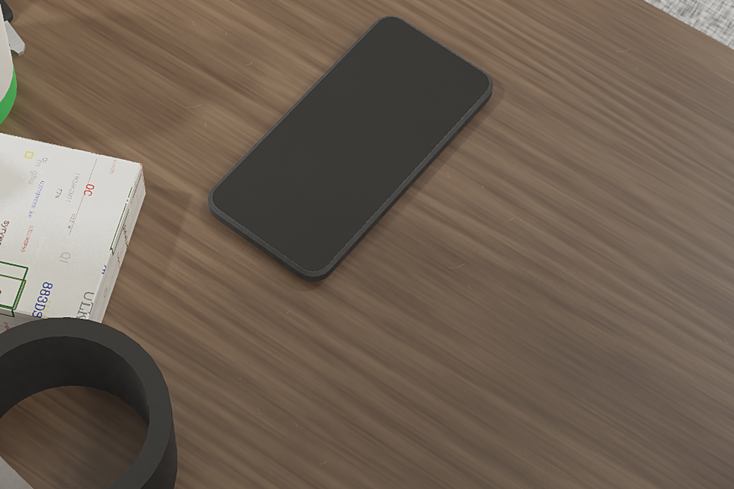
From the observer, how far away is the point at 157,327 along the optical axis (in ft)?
2.743

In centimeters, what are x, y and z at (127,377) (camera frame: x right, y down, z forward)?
(-10.2, 5.6, 78.9)

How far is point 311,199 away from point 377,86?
7.2 cm

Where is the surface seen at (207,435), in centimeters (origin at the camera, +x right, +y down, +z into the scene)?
(-7.0, 8.3, 81.1)

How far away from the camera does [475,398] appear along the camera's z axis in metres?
0.824

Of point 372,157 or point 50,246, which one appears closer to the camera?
point 50,246

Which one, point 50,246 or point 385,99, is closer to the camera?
point 50,246

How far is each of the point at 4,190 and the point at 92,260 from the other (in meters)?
0.055

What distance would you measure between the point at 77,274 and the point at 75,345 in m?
0.043

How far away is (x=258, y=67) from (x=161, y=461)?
236mm

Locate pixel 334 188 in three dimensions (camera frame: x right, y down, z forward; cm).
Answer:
(-1.5, -2.6, 86.7)

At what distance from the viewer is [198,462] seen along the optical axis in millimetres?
804

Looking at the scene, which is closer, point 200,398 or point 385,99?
point 200,398

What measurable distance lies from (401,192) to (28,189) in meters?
0.172

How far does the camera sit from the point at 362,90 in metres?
0.895

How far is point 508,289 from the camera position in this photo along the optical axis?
85.3 centimetres

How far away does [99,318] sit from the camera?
32.62 inches

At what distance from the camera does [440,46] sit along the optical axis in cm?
91.0

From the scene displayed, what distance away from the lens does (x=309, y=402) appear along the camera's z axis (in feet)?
2.692

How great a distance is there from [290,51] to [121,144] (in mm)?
97

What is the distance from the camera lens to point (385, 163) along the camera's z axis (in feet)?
2.869
